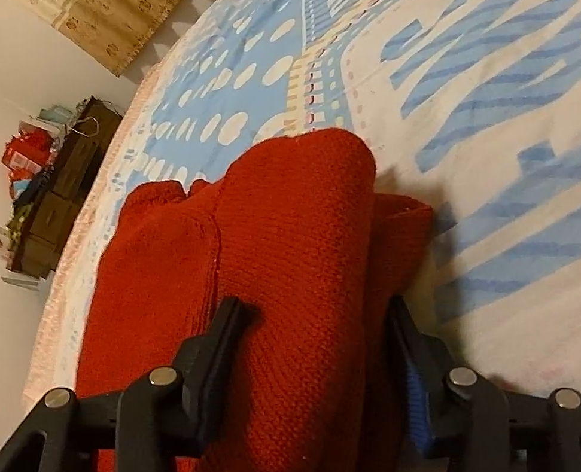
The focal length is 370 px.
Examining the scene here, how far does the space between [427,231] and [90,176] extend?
2392mm

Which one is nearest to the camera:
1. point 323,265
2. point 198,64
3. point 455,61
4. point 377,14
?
point 323,265

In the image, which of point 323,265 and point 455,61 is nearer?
point 323,265

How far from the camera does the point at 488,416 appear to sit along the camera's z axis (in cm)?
6.1

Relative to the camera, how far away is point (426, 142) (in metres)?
0.126

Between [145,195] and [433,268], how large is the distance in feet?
0.629

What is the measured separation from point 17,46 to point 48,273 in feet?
5.079

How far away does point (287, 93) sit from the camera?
22.7 cm

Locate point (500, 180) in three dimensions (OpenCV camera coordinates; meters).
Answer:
(0.063, -0.016, 0.097)

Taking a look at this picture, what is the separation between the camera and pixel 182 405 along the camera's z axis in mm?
77

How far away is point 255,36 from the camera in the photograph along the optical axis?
13.87 inches

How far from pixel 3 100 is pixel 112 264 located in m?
2.941

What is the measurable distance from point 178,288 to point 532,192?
13.6 cm

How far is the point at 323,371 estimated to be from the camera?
3.40 inches

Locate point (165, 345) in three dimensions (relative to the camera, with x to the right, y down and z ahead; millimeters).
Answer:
(-50, 44, 137)

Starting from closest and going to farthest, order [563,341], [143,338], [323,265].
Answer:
[563,341] → [323,265] → [143,338]

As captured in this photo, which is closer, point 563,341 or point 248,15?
point 563,341

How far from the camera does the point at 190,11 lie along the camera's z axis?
1.710m

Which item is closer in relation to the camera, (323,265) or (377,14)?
(323,265)

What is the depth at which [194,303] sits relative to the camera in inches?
5.32

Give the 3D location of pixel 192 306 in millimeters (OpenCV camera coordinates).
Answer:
(-37, 27, 134)

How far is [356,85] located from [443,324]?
12.8 cm

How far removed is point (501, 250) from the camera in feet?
0.298
